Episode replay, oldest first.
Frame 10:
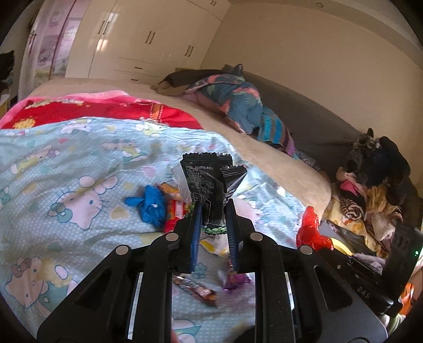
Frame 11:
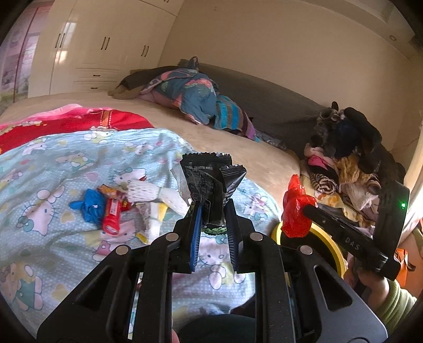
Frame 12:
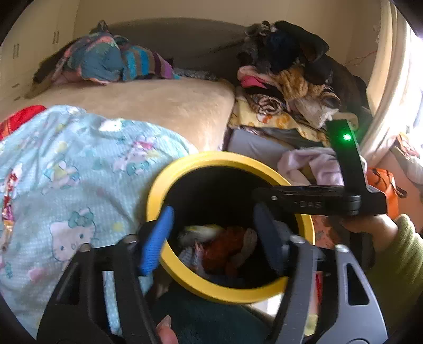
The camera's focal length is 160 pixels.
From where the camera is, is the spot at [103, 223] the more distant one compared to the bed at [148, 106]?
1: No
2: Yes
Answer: 1
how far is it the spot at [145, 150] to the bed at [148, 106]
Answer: 1 foot
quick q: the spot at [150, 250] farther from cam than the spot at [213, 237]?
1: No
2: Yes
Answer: 1
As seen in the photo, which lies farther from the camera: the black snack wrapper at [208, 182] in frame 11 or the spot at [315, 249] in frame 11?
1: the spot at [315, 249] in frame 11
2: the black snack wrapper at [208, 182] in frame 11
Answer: 1
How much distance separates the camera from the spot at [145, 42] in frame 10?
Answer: 6 feet
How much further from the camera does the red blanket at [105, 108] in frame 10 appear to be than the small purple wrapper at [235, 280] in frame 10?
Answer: 1 foot
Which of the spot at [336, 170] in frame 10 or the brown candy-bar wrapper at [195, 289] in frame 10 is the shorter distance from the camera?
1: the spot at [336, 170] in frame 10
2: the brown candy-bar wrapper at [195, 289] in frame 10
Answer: 2
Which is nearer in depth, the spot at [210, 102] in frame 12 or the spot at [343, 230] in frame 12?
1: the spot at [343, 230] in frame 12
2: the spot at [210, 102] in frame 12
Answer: 1
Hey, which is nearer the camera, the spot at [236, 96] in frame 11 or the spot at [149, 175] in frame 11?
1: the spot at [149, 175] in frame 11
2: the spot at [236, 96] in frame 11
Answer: 1
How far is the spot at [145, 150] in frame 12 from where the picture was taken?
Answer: 1 foot
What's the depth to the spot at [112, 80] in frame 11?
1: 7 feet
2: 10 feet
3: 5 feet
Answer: 1
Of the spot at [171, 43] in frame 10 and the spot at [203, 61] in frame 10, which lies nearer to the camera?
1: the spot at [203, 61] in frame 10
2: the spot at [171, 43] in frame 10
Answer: 2
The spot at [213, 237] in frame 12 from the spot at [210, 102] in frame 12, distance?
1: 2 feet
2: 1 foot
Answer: 1
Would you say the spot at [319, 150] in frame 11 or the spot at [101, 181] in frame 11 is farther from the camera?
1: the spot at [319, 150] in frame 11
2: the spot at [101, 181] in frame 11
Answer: 1
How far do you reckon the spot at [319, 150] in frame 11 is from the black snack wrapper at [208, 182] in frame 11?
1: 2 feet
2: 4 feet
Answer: 2
